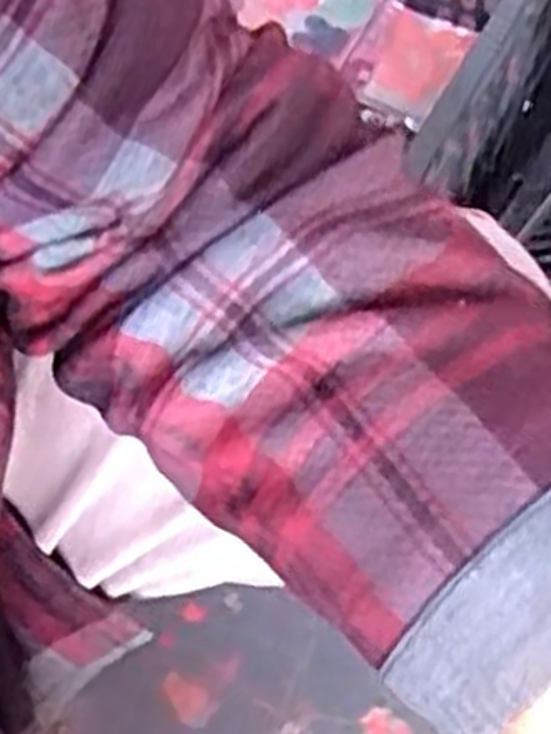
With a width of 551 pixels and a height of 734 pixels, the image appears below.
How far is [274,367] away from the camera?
27.3 centimetres

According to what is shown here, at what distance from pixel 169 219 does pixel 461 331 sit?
79 mm

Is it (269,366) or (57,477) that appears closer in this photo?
(269,366)

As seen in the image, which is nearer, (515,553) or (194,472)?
(515,553)

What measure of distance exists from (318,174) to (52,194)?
0.214ft

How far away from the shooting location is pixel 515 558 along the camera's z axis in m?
0.239

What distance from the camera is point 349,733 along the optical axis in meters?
0.765

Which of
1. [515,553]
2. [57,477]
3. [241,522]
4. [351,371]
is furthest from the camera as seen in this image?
[57,477]

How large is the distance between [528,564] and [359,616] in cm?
4.8

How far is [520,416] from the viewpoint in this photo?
0.824 ft

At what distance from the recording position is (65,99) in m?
0.257

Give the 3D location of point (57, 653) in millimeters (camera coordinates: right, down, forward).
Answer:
(-83, 108, 449)

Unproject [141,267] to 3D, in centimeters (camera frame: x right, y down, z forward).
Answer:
(-3.4, -2.6, 28.8)

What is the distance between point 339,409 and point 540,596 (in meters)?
0.061

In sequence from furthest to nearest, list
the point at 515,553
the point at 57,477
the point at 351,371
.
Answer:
the point at 57,477 > the point at 351,371 > the point at 515,553

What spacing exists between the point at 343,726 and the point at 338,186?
563 mm

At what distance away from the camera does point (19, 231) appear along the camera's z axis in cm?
28.9

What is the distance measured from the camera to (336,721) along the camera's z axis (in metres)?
0.769

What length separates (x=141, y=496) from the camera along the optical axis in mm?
398

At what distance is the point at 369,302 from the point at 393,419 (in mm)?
30

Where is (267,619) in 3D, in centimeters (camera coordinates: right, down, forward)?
(-0.5, 17.2, 80.0)

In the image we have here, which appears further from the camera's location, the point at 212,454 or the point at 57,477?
the point at 57,477

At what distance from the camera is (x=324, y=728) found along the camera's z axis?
76.9 centimetres
